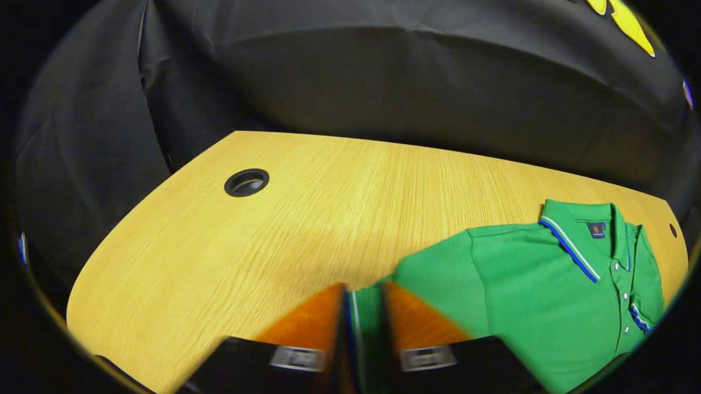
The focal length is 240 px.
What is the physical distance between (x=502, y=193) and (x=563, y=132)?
0.550ft

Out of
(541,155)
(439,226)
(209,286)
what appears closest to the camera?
(209,286)

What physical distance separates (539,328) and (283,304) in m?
0.168

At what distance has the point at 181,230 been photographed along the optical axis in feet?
0.589

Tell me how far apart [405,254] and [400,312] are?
0.203 ft

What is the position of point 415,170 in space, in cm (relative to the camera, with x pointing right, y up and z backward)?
(7.1, 3.2, -24.8)

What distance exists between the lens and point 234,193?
0.223 metres

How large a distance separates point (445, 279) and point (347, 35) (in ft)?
1.017

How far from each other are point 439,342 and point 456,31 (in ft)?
1.039

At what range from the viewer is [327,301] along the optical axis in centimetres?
11.8

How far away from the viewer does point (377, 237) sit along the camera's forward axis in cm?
17.4

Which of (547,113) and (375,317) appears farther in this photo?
(547,113)

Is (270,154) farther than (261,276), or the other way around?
(270,154)

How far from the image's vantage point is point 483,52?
19.1 cm

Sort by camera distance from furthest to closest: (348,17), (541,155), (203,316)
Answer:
(541,155) → (348,17) → (203,316)

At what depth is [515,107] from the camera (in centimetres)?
22.4

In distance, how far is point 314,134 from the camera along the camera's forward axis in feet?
1.088

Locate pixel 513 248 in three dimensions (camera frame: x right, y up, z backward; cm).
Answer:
(12.9, -4.8, -15.0)

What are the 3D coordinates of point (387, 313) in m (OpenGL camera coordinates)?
(0.018, -0.066, -0.103)

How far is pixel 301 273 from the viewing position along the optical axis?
0.150 metres

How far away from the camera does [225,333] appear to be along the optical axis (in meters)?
0.109

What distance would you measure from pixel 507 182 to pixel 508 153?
84 mm

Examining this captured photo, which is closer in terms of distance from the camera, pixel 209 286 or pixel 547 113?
pixel 209 286
